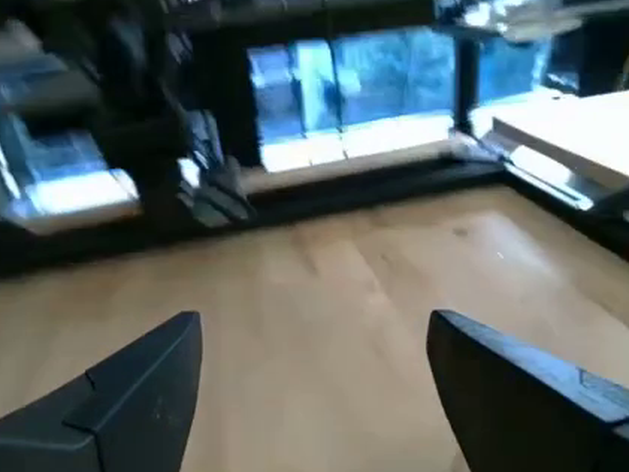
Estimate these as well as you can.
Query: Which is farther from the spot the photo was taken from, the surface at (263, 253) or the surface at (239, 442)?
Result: surface at (263, 253)
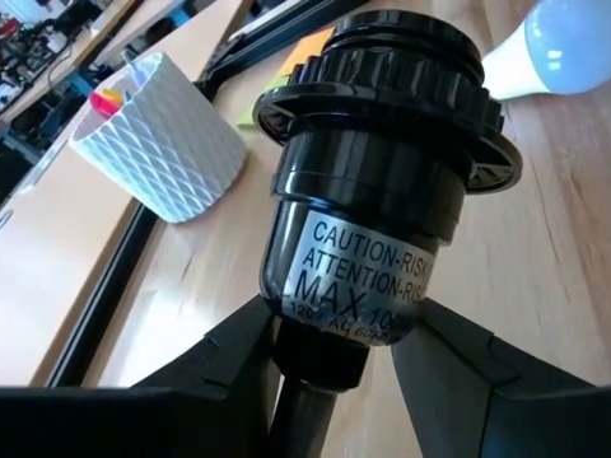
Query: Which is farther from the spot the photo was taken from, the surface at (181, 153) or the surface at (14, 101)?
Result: surface at (14, 101)
